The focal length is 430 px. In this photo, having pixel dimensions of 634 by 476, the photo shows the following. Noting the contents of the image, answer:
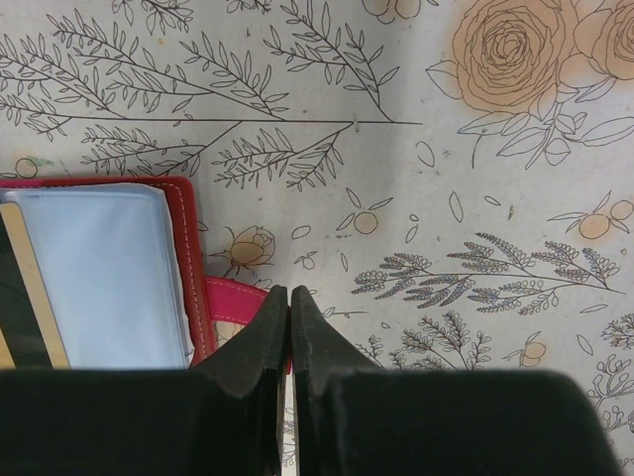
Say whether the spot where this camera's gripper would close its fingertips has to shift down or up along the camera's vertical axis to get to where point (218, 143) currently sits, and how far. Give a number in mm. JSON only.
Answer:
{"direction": "up", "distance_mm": 55}

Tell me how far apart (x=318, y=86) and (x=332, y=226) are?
52 millimetres

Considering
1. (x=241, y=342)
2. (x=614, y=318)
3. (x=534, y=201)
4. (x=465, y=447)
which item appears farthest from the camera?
(x=614, y=318)

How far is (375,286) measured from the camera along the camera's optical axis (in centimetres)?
18.1

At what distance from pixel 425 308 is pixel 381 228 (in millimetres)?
43

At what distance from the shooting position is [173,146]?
155 mm

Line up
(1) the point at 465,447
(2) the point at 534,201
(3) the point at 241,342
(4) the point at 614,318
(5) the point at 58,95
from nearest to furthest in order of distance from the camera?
1. (1) the point at 465,447
2. (3) the point at 241,342
3. (5) the point at 58,95
4. (2) the point at 534,201
5. (4) the point at 614,318

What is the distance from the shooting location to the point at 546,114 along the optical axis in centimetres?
15.6

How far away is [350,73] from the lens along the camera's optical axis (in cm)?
14.9

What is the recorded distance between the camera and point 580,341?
0.638 feet

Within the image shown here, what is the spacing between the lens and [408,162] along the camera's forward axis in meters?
0.16

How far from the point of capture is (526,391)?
0.03 meters

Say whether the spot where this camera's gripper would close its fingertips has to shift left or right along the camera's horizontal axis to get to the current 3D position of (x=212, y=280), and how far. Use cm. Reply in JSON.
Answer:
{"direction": "left", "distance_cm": 3.3}

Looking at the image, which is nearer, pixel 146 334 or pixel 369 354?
pixel 146 334

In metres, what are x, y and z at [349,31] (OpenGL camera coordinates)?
(0.010, 0.069, -0.143)

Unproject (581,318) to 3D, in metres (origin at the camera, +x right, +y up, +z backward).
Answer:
(0.114, -0.035, -0.190)

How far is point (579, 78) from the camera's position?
152 mm

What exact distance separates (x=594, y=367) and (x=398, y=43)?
168 millimetres

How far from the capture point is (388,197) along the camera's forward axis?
166mm

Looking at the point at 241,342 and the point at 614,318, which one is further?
the point at 614,318

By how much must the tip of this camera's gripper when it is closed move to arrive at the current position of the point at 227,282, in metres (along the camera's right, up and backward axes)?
(-0.027, 0.002, -0.023)

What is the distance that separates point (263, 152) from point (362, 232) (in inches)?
1.96

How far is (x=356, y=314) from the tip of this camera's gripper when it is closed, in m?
0.05

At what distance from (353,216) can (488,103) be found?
0.06m

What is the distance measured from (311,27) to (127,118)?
7.2 centimetres

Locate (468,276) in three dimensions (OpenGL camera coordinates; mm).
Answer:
(62, -16, -180)
